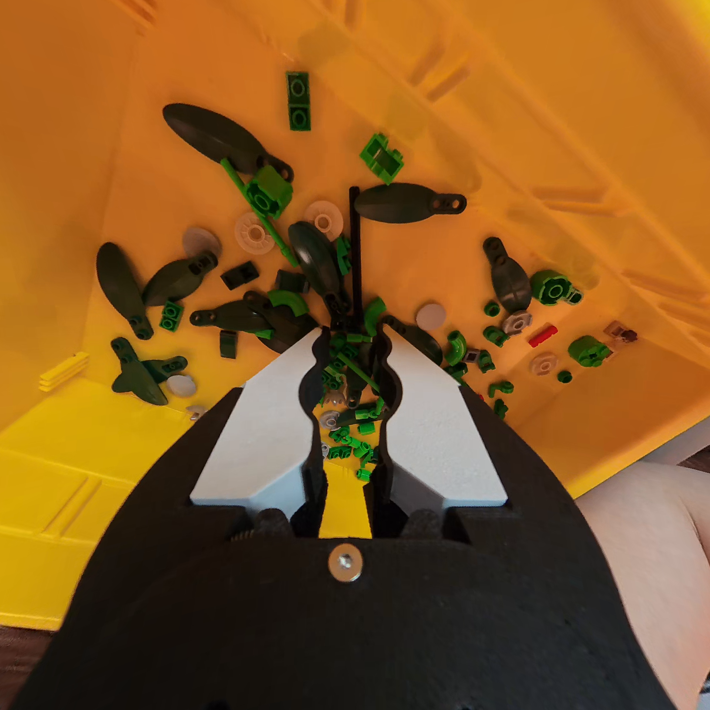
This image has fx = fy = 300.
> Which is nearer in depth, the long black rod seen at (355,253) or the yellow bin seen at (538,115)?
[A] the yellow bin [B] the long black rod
A
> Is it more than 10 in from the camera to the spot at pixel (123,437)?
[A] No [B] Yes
A
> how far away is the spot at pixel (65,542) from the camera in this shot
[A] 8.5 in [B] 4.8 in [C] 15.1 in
B
